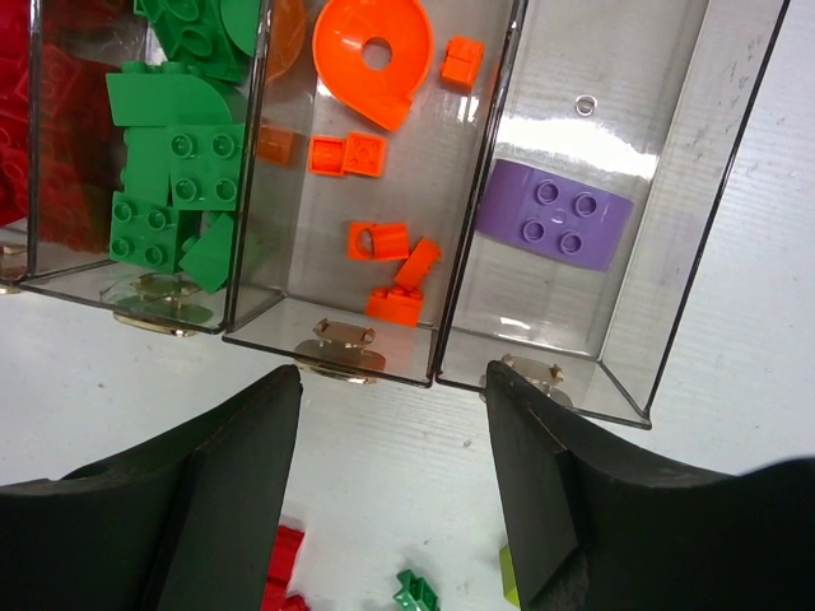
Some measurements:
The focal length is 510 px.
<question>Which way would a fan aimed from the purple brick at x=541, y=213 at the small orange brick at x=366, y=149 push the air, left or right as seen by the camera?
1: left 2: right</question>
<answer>1</answer>
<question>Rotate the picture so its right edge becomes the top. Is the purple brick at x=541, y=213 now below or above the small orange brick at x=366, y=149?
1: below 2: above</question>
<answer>2</answer>
